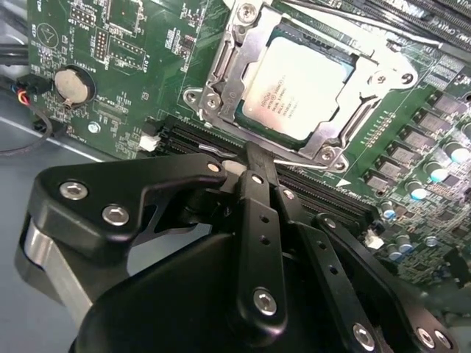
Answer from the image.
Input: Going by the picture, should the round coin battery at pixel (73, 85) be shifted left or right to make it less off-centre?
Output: right
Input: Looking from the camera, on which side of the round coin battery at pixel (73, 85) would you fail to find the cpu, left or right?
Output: left
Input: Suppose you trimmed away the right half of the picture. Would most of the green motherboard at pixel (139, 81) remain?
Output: yes
